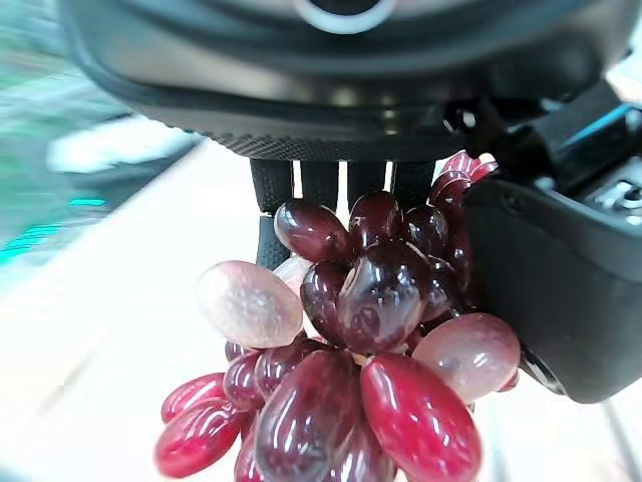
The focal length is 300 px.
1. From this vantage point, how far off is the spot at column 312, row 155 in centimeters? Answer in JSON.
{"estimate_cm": 7.1}
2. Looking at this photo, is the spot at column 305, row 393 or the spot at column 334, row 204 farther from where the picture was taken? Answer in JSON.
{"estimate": "spot at column 334, row 204"}
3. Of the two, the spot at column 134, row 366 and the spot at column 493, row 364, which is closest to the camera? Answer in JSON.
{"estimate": "spot at column 493, row 364"}
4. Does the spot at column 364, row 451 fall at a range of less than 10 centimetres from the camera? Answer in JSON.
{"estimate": true}
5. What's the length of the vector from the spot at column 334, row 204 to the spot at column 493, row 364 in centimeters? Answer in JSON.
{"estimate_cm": 7.3}
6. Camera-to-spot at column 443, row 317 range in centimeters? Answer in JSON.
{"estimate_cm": 8.2}
